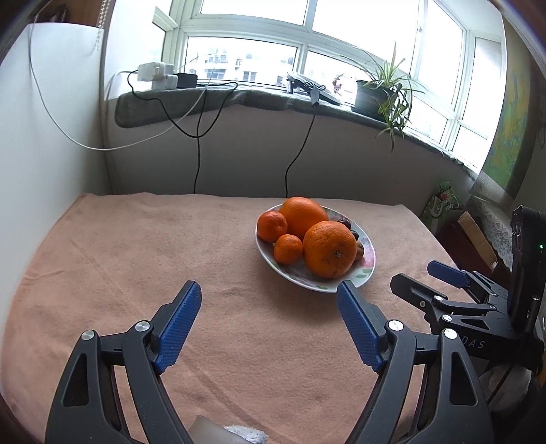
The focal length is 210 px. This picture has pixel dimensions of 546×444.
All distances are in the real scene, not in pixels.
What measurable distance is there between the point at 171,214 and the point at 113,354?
298 millimetres

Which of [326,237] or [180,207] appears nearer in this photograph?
[326,237]

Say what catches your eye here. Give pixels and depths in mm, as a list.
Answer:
- orange (329, 249): 234 mm
- pink cloth (136, 259): 244 mm

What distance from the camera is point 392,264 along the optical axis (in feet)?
1.032

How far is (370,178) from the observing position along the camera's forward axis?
60.4 centimetres

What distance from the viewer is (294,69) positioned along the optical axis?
987 millimetres

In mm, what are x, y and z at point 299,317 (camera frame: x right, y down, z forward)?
(35, 103, 223)

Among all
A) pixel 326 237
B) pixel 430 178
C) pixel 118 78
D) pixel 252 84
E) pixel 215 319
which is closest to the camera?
pixel 215 319

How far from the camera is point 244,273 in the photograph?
0.865 feet

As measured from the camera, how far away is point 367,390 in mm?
153

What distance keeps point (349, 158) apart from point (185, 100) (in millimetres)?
458

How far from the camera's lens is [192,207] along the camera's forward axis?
1.147ft

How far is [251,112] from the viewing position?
1.405 ft

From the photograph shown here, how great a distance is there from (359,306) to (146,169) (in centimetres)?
54.7

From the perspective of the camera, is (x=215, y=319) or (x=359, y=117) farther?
(x=359, y=117)

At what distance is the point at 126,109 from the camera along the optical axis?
0.351 meters

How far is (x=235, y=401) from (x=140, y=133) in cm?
54.3

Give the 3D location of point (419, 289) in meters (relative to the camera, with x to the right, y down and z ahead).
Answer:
(0.117, 0.048, 0.128)
